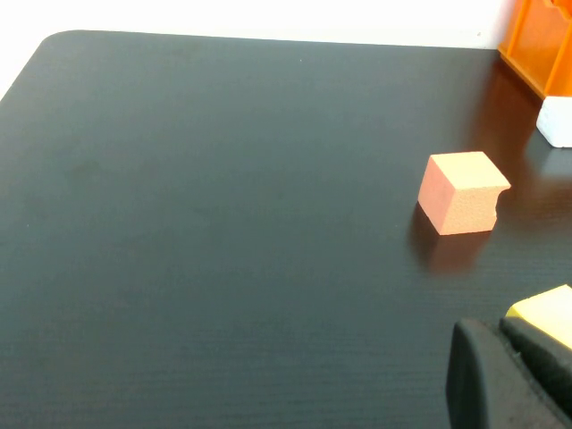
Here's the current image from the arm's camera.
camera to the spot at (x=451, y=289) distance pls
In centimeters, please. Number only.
30.7
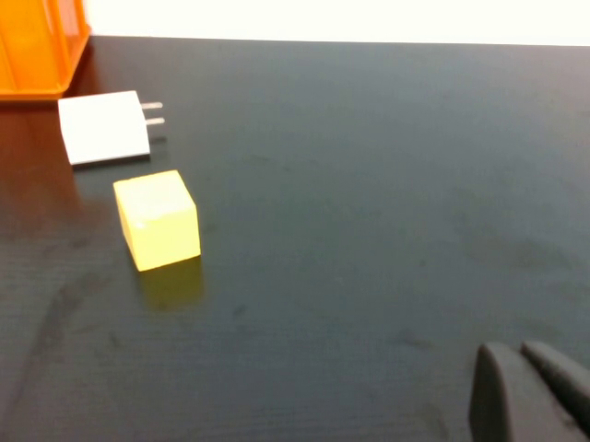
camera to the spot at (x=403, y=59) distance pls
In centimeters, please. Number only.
54.6
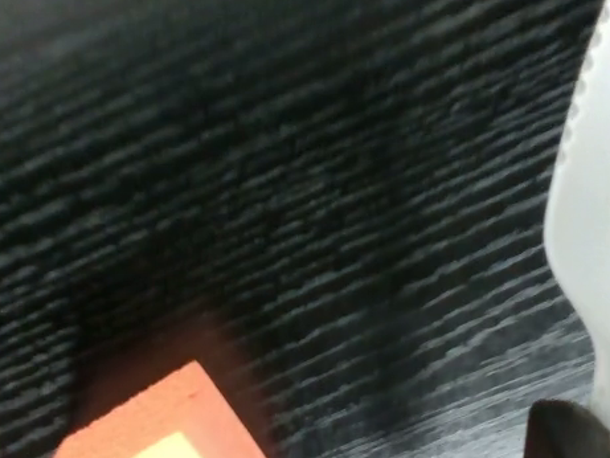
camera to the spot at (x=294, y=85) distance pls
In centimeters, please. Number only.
18.6
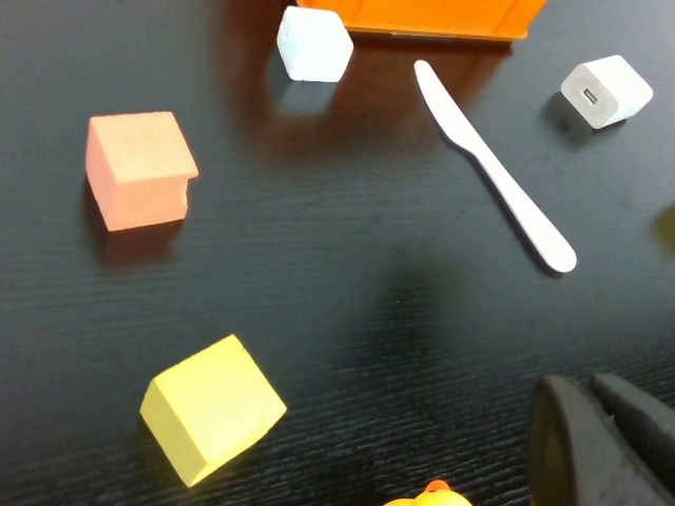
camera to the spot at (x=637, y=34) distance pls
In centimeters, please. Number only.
63.3
